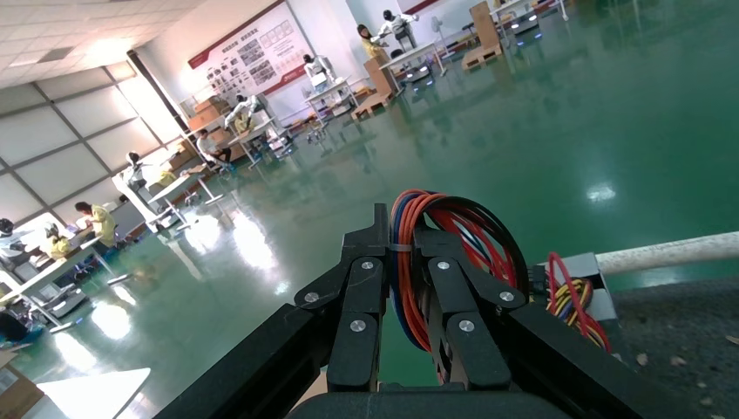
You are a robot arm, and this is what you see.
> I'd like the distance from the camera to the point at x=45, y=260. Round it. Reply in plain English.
From the lens, the point at x=45, y=260 is about 4.8 metres away.
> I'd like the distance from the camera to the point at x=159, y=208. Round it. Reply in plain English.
From the lens, the point at x=159, y=208 is about 6.1 metres away.
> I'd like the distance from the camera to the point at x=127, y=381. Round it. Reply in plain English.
From the lens, the point at x=127, y=381 is about 1.3 metres away.
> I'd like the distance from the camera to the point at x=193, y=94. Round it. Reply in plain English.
From the lens, the point at x=193, y=94 is about 7.6 metres away.
